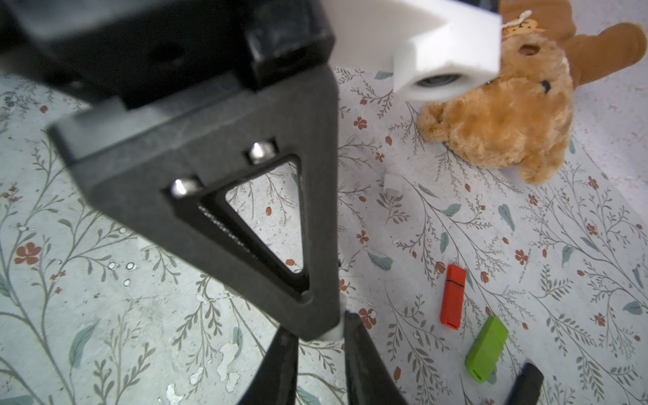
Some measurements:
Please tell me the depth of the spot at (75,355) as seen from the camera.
Estimated at 159 mm.
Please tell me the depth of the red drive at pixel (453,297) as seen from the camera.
Estimated at 222 mm.
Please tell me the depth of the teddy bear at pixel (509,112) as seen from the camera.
Estimated at 216 mm.
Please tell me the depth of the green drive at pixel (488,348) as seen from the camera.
Estimated at 213 mm.
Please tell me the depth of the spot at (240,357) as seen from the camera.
Estimated at 178 mm.
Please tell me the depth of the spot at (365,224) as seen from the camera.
Estimated at 235 mm.
